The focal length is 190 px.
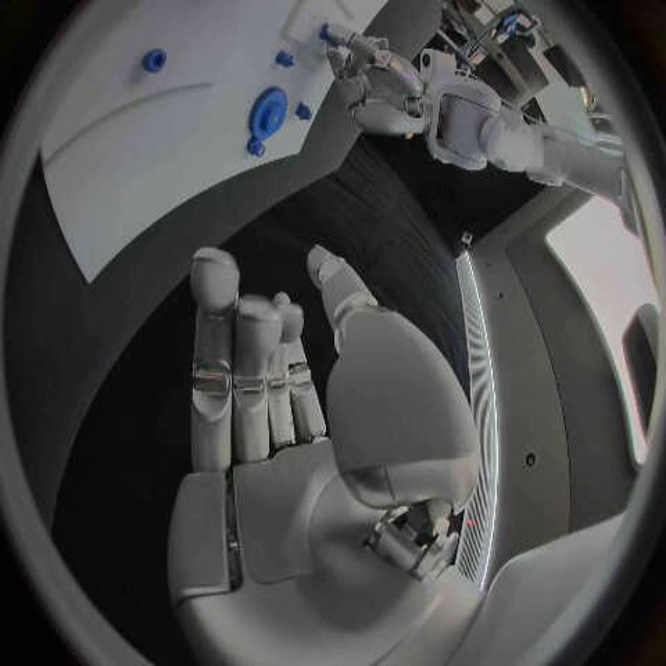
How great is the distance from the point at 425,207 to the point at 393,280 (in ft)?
6.34

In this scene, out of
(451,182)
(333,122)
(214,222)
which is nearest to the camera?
(214,222)

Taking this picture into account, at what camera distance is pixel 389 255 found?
50.16 inches

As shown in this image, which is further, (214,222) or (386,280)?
(386,280)

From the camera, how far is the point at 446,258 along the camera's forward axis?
2.07 meters

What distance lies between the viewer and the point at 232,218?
0.29 meters

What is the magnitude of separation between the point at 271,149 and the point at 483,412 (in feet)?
5.90

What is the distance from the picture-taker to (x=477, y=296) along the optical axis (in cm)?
172.3

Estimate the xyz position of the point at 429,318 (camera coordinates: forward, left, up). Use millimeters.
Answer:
(1291, -769, 87)

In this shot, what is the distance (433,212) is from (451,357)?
195.7 centimetres

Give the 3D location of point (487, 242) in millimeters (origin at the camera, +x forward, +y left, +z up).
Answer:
(1960, -2277, 1034)

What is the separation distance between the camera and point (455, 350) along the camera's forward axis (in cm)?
137.8

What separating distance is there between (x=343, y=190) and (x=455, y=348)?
1396mm

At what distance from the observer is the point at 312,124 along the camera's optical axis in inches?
11.11

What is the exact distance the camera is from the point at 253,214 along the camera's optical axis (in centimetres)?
35.3

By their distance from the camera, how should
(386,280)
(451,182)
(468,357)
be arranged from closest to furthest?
1. (386,280)
2. (468,357)
3. (451,182)

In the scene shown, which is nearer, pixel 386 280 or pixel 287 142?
pixel 287 142

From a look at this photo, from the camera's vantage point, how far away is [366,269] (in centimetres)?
108.5

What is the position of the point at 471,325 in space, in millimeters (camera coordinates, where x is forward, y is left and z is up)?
(1610, -1493, 62)

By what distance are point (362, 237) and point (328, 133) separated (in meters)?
0.85

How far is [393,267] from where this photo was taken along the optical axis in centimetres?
125.2

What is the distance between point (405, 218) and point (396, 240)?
0.54 meters
